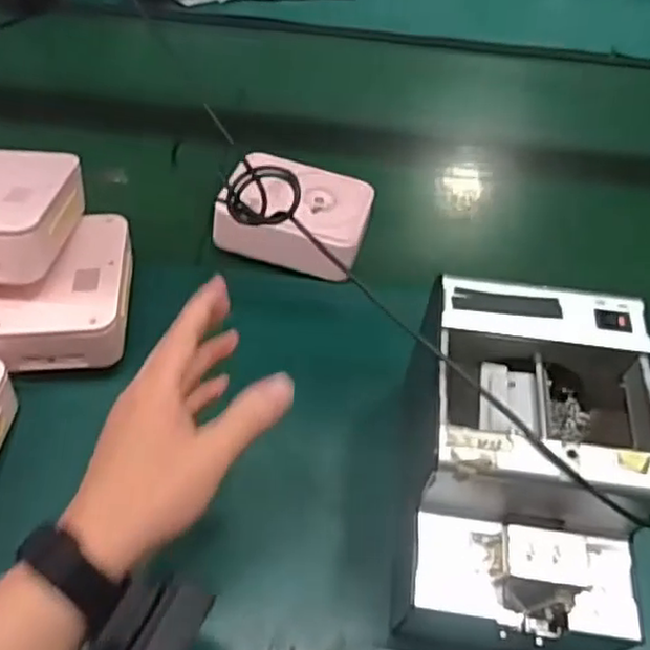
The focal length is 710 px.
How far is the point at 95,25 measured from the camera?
0.871 m

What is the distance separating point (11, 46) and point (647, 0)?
85.2 centimetres

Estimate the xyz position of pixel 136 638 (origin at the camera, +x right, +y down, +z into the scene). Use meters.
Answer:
(-0.090, 0.148, 0.351)

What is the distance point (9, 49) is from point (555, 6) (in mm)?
728

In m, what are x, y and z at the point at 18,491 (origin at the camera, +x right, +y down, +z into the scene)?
(-0.221, 0.118, 0.517)

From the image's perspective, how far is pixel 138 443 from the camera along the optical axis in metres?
0.383

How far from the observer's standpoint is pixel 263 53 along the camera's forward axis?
3.028 ft

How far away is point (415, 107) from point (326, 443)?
1.926 feet

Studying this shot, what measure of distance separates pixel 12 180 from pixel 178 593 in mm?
329

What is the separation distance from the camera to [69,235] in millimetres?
552

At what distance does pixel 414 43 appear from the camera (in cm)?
89.9

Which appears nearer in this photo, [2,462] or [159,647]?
[159,647]

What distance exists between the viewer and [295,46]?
0.921 metres

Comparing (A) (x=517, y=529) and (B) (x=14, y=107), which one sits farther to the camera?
(B) (x=14, y=107)

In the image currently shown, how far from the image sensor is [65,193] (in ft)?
1.743

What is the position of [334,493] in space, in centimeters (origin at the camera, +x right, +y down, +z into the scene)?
(0.6, 11.4, 50.4)

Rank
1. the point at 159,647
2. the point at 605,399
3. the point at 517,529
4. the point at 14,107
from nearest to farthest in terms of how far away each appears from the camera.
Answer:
the point at 159,647 < the point at 517,529 < the point at 605,399 < the point at 14,107

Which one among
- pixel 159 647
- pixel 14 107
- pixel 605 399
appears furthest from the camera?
pixel 14 107

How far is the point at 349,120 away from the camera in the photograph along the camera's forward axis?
0.974 meters

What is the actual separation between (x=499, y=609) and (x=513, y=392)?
0.118 m

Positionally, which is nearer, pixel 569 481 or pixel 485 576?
pixel 569 481

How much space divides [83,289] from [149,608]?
0.834 feet

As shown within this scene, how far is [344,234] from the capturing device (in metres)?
0.597
